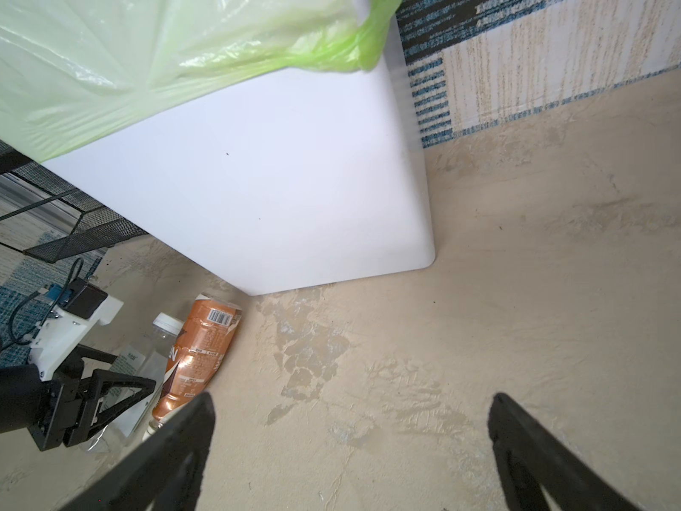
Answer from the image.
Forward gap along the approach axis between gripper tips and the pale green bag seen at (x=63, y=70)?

Around 0.126 meters.

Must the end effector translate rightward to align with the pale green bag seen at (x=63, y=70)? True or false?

False.

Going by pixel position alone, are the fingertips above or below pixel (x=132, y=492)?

Above.

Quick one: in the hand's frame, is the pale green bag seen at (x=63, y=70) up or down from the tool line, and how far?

Up: 0.100 meters.

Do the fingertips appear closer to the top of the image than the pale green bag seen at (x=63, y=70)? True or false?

False.

